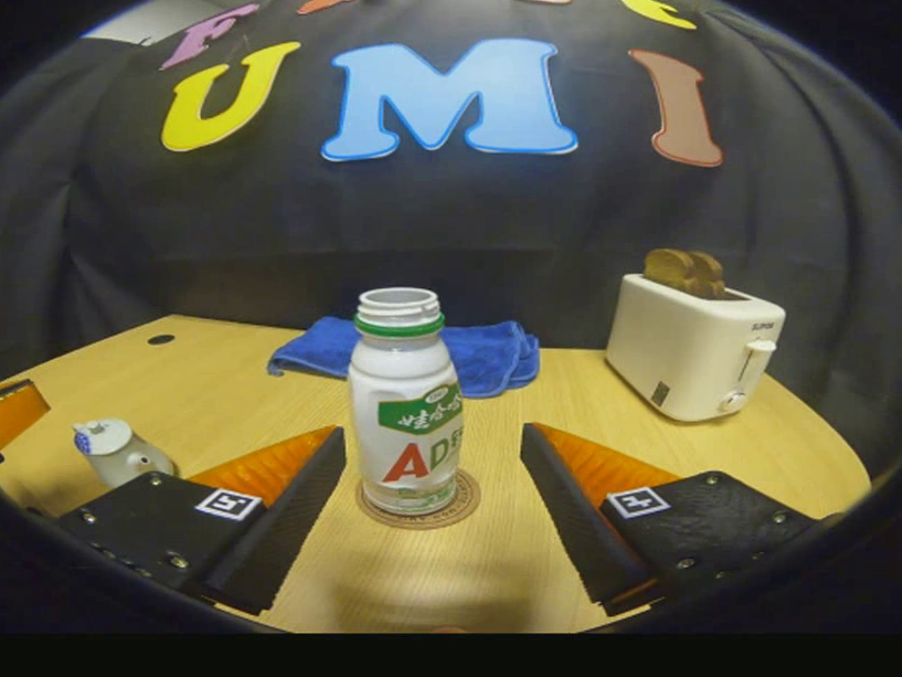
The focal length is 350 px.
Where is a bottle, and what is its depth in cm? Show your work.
Pixel: (409, 413)
Edge pixels: (352, 407), (460, 394)
Size in the image = sqrt((460 - 352)^2 + (407 - 394)^2) = 109 px
Physical size: about 5.8 cm
Depth = focal length * physical size / size in the image = 350 * 5.8 / 109 = 18.6 cm
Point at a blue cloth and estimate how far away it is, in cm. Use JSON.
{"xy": [491, 349], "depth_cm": 48.1}
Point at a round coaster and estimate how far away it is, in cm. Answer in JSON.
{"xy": [443, 518], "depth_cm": 20.4}
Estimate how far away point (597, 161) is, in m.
0.426
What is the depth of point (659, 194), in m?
0.429
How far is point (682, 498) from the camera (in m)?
0.063
